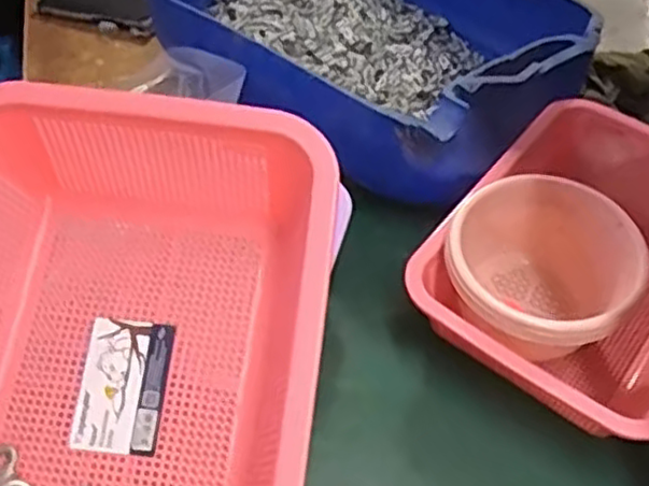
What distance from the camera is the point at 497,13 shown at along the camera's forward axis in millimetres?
857

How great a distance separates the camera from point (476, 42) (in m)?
0.88

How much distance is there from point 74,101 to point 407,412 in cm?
37.4

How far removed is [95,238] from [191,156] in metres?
0.08

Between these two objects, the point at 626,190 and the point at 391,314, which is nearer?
the point at 391,314

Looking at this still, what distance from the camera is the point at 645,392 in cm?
60.0

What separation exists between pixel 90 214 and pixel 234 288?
3.61 inches

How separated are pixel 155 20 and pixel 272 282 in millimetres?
589

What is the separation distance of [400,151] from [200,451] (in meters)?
0.37

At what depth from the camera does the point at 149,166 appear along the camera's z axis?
393 mm

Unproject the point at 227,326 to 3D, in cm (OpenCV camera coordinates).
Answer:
(-5.2, 4.5, 39.9)

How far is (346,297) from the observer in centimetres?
64.6

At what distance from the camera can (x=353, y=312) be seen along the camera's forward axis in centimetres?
64.1

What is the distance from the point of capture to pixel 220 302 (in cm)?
40.2

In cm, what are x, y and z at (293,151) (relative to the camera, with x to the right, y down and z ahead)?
(-1.5, -4.5, 36.8)

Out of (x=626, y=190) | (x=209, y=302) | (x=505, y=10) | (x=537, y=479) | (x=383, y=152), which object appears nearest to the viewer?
(x=209, y=302)

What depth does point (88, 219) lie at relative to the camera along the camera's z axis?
41.1 cm

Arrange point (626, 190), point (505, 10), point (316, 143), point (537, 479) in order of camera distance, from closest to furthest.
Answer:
point (316, 143)
point (537, 479)
point (626, 190)
point (505, 10)

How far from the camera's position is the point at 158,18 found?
0.88 meters

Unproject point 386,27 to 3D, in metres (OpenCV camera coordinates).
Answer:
(0.072, -0.250, 0.866)

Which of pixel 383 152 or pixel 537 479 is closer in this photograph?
pixel 537 479

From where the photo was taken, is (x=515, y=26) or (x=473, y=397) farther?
(x=515, y=26)

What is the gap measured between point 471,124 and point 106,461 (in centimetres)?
44.9
